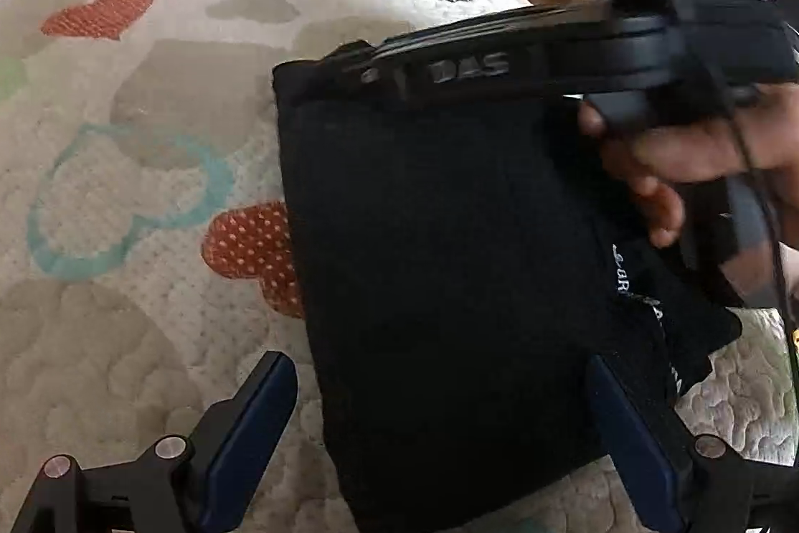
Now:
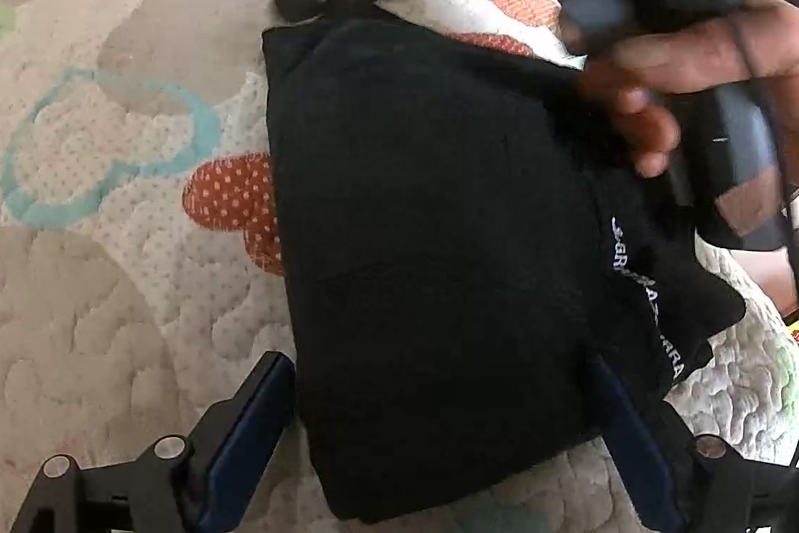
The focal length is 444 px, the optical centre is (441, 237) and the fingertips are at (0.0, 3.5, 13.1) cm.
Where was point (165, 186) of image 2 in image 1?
[184, 239]
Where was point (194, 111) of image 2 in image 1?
[205, 163]
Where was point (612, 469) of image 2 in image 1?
[614, 480]
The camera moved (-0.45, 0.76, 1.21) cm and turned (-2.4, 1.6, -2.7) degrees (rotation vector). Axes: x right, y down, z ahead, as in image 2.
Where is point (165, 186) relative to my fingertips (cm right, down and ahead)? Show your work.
Same point in image 1: (184, 239)
Lens distortion: too large to triangulate
Depth by eye: about 13.5 cm
Right of the camera: about -9.8 cm
Down from the camera: about -1.8 cm
From the fingertips = (right, down, depth) - fingertips = (-9.8, -1.8, 13.5) - (0.0, 3.5, 13.1) = (-9.8, -5.3, 0.4) cm
Would closing now pinch that exact spot? no
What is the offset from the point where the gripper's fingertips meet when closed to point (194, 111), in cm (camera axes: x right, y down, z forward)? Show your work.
Same point in image 1: (205, 163)
Lens distortion: too large to triangulate
Depth by eye: about 15.8 cm
Right of the camera: about -10.2 cm
Down from the camera: about -5.2 cm
From the fingertips = (right, down, depth) - fingertips = (-10.2, -5.2, 15.8) - (0.0, 3.5, 13.1) = (-10.2, -8.7, 2.7) cm
Would closing now pinch that exact spot? no
